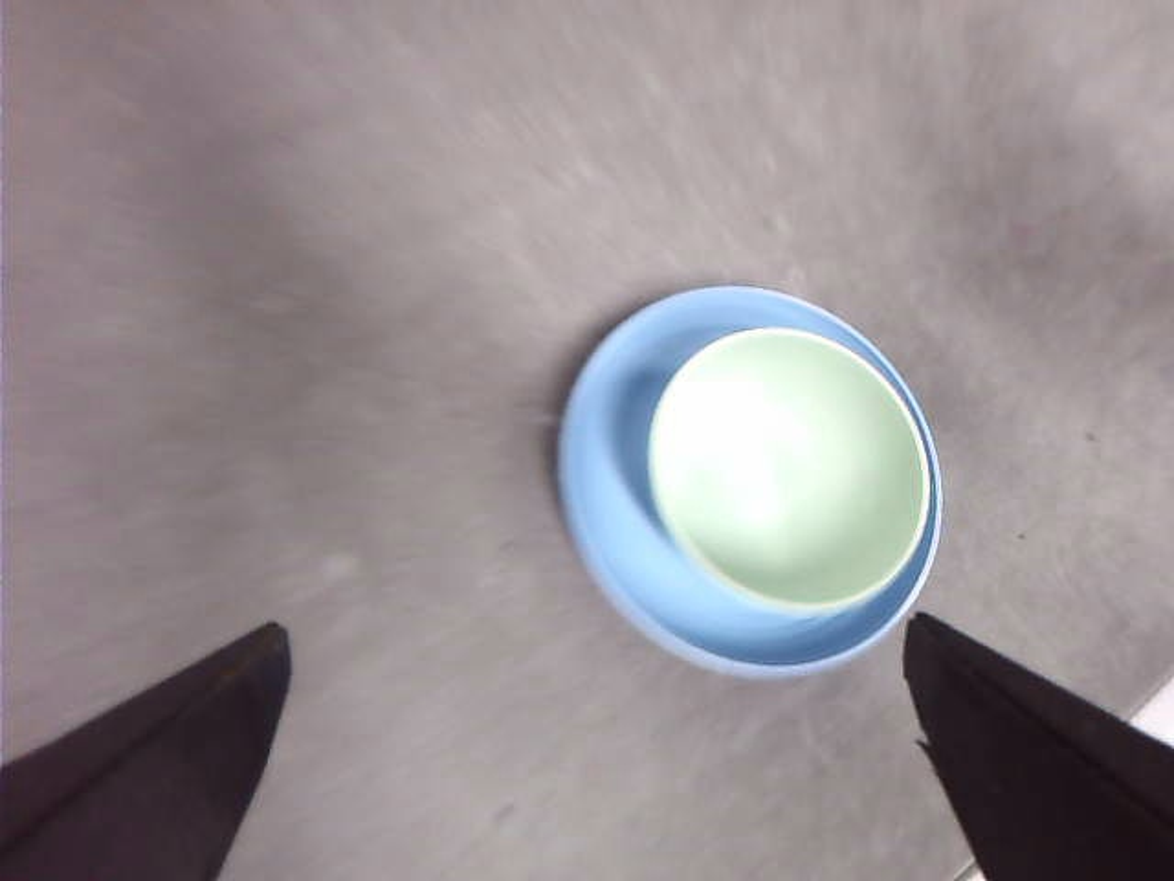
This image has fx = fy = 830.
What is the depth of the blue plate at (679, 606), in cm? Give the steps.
True span ≈ 20.4 cm
Edges: (750, 287), (750, 676)
Apparent span = 676 − 287 = 389 px
Depth = focal length × true span ÷ apparent span = 830 × 20.4 ÷ 389 = 43.5 cm
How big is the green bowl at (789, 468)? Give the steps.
True span ≈ 13.9 cm
Edges: (675, 375), (903, 562)
Apparent span = √((903 − 675)² + (562 − 375)²) = 295 px
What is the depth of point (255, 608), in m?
0.387
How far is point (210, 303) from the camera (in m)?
0.423
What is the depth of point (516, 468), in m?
0.427
